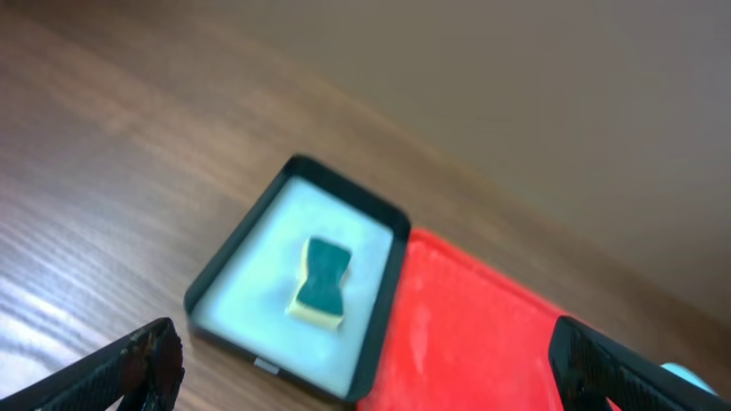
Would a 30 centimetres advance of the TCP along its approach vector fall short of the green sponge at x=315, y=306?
No.
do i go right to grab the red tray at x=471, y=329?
Yes.
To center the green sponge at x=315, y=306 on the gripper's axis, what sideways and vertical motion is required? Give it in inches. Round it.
It's 2 inches left and 7 inches down.
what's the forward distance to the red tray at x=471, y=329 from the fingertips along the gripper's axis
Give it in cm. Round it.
Something like 30 centimetres.
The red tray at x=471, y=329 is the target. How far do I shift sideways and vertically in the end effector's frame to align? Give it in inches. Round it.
It's 5 inches right and 11 inches down.
